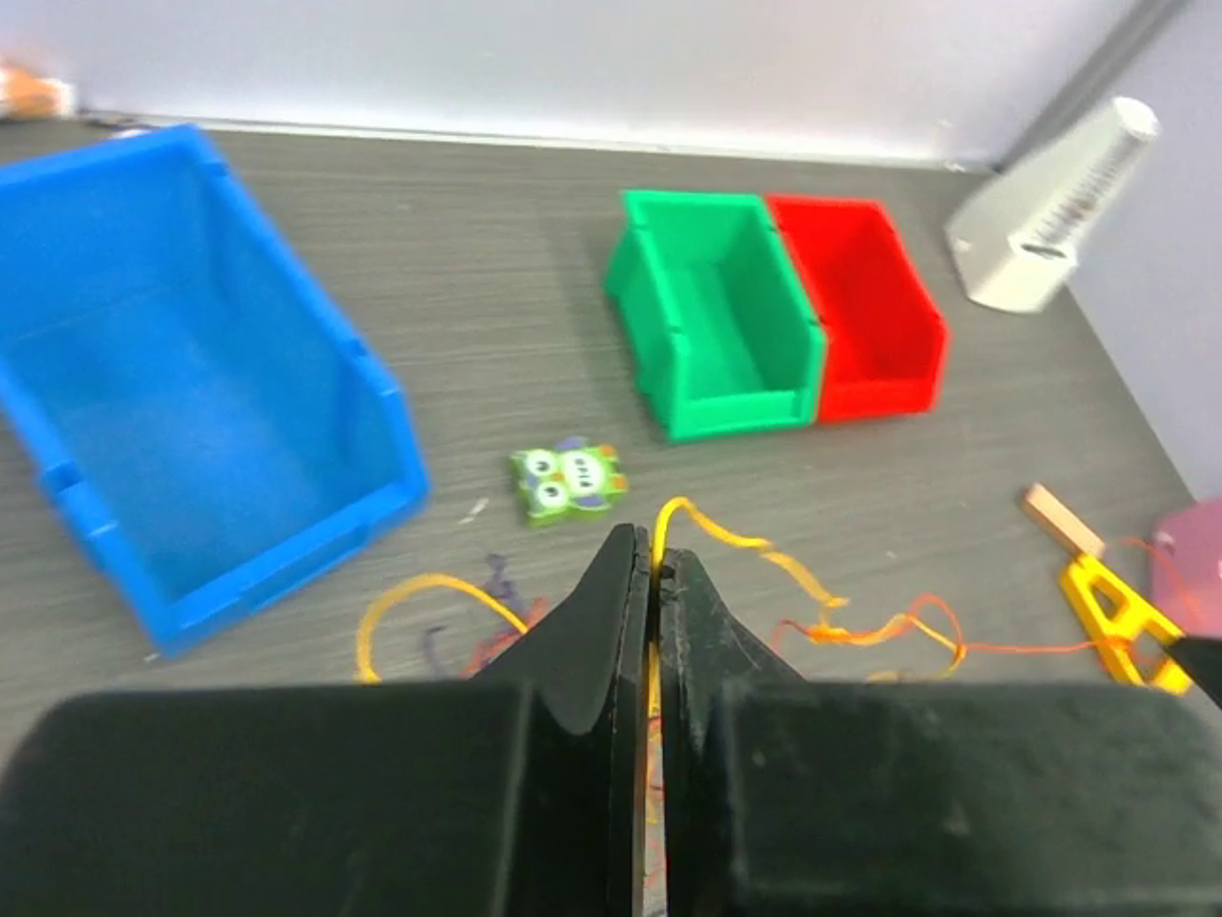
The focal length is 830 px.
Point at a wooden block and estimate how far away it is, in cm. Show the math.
Location: (1056, 520)
Edge pixels: (1027, 492), (1097, 557)
Apparent size = √((1097 − 1027)² + (557 − 492)²) = 96 px
Actual size ≈ 7.9 cm
Distance = focal length × actual size / apparent size = 830 × 7.9 / 96 = 68.3 cm
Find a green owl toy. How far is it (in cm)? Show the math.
Location: (568, 478)
Edge pixels: (521, 492), (617, 468)
Apparent size = √((617 − 521)² + (492 − 468)²) = 99 px
Actual size ≈ 6.7 cm
Distance = focal length × actual size / apparent size = 830 × 6.7 / 99 = 56.2 cm
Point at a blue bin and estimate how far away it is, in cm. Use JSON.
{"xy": [197, 396], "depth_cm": 49.8}
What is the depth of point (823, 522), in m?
0.619
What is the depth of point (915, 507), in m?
0.660
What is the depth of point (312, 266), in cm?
57.1
